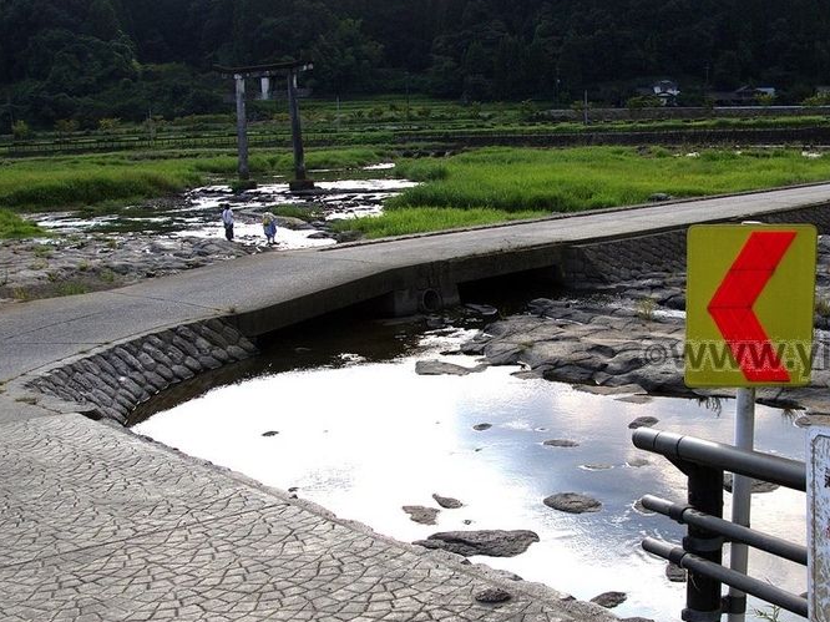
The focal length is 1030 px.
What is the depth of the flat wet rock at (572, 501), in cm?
655.1
